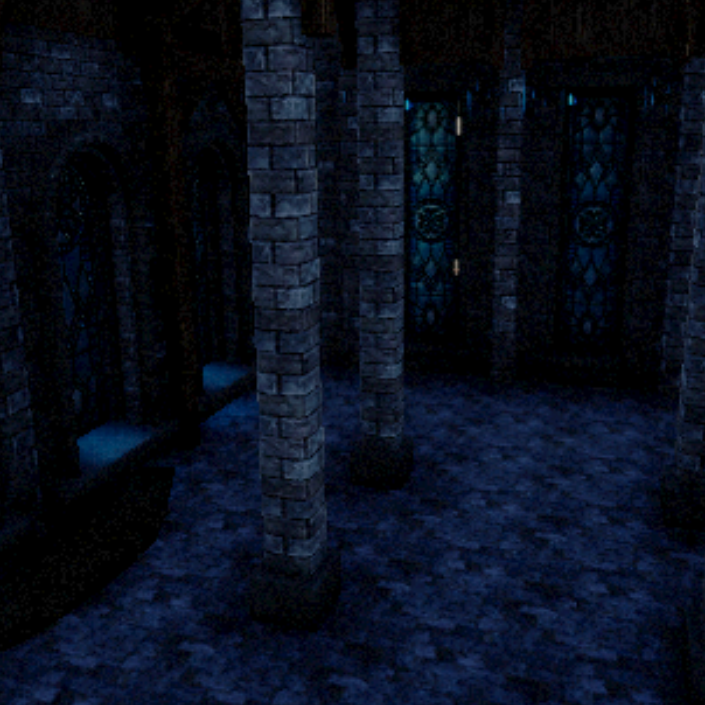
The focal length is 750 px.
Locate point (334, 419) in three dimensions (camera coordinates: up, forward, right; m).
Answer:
(-1.09, 12.72, -0.28)

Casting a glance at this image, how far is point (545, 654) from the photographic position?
705cm

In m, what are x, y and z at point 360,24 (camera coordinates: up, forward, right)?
(3.94, 8.70, 0.10)

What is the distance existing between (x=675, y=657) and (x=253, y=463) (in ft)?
20.1

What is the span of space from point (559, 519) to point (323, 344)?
717cm

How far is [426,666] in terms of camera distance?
6.94 m

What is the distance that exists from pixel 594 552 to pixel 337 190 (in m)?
8.48

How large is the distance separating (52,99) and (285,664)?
666cm

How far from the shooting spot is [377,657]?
707 cm

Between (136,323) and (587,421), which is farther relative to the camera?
(587,421)

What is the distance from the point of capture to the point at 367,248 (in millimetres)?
9436

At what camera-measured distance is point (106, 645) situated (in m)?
7.30

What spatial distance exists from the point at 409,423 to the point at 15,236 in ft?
22.1

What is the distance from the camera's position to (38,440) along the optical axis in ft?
29.4

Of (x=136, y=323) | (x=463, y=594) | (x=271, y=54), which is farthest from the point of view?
(x=136, y=323)

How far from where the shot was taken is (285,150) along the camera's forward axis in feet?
20.5

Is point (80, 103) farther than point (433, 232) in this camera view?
No

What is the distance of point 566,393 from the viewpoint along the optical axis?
13.7 meters

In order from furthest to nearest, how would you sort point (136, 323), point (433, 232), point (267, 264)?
point (433, 232) > point (136, 323) > point (267, 264)

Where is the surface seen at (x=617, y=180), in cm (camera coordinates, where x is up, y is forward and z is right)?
(310, 1312, 475)

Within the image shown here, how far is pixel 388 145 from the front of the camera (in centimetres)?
900

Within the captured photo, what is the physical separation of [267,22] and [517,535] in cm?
635

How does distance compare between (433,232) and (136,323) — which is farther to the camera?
(433,232)
